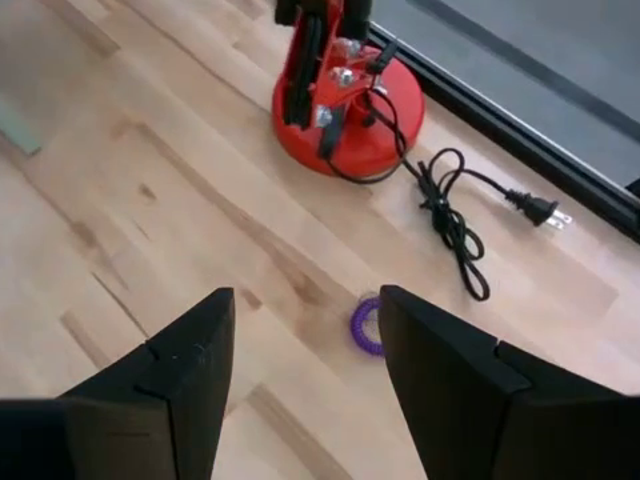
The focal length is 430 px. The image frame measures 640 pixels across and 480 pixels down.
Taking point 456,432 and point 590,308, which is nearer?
point 456,432

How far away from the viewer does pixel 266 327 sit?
1.162 ft

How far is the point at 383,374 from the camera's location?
348 millimetres

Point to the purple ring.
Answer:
(367,324)

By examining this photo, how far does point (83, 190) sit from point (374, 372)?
307 mm

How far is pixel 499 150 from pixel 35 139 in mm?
456

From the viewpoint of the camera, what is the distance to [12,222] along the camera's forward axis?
36.9 centimetres

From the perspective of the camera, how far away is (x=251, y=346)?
347 millimetres

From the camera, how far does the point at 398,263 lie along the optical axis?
0.385 metres

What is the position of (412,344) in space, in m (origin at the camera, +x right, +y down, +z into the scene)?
(0.019, 0.021, 0.091)

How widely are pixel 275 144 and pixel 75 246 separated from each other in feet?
0.681

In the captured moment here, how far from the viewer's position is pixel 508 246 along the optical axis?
400mm

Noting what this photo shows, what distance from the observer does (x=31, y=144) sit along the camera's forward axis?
0.396 meters

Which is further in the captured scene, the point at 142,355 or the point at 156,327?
the point at 156,327

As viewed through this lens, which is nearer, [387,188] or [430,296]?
[430,296]

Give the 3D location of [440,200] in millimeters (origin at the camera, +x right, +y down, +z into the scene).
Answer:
(104, -35, 393)

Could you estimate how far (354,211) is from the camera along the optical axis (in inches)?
15.82

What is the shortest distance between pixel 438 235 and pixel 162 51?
1.143 ft
